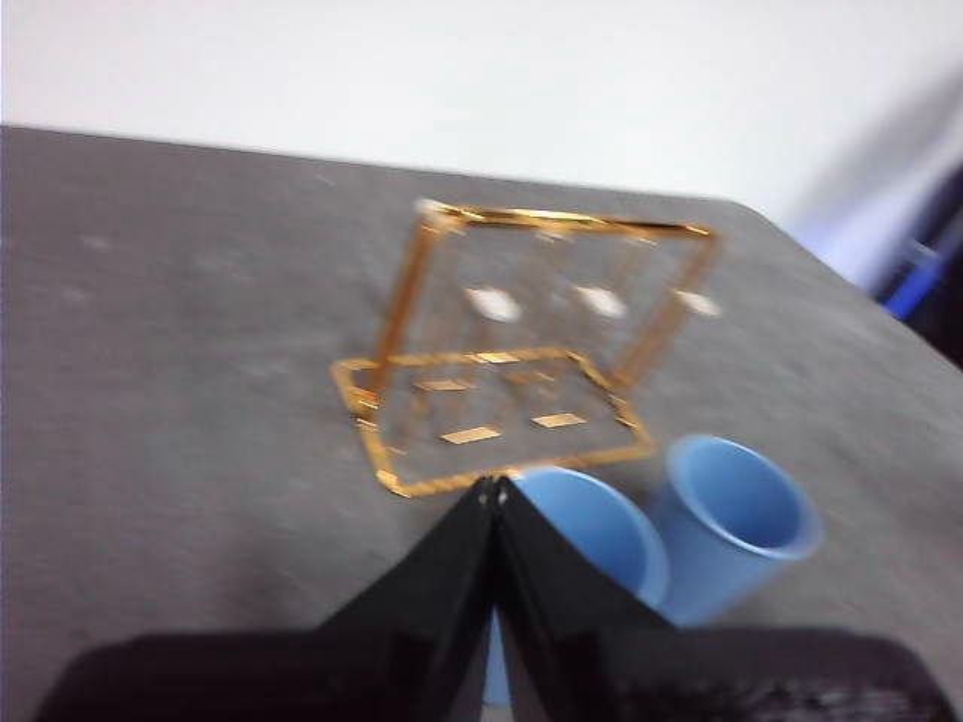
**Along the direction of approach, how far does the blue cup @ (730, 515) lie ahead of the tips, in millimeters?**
About 248 mm, forward only.

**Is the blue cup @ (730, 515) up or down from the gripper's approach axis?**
The gripper should go down.

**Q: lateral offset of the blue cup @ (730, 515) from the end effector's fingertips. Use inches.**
My estimate is 5.8 in to the right.

